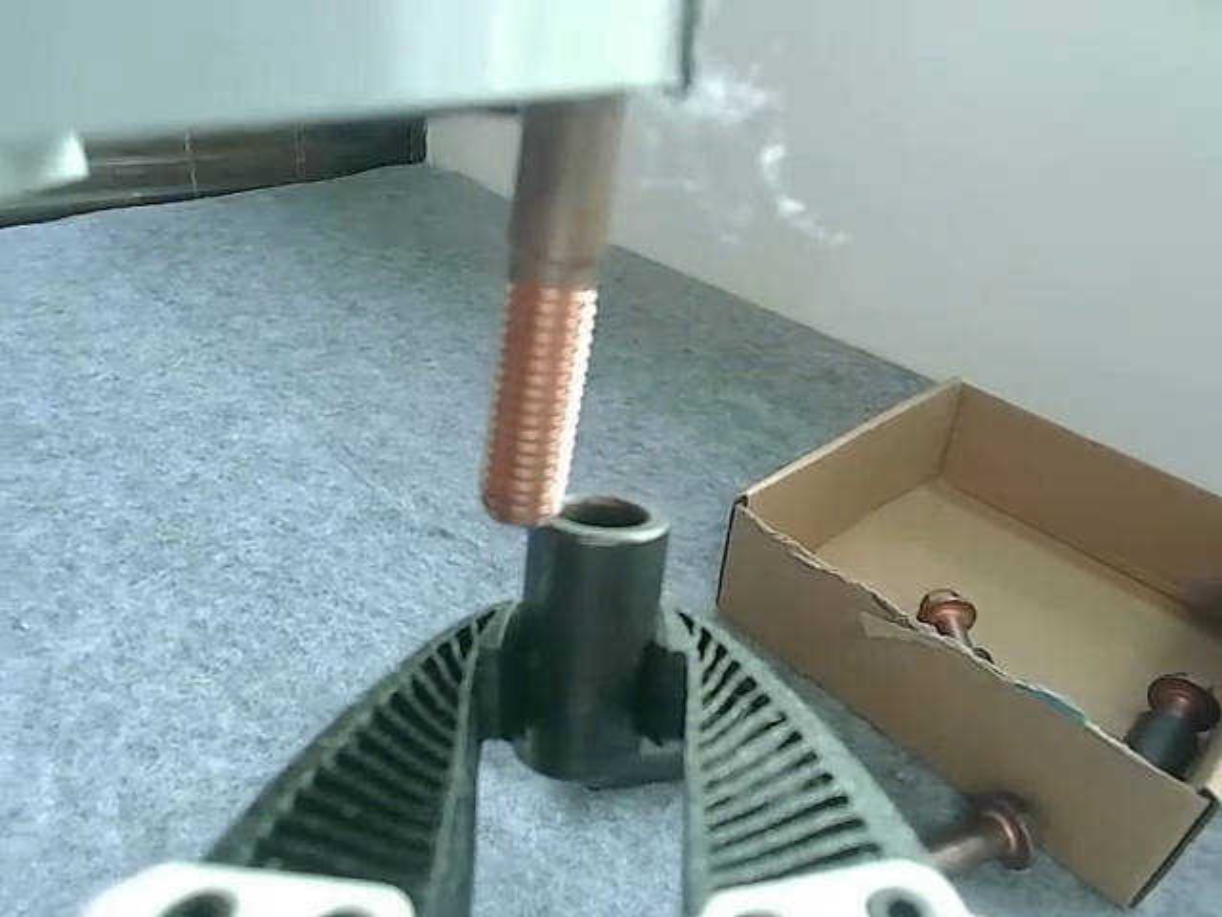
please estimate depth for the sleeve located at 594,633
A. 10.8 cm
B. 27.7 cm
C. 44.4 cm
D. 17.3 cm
A.

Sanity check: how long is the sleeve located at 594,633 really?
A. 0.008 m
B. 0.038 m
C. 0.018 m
B.

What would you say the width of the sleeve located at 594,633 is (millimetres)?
21 mm

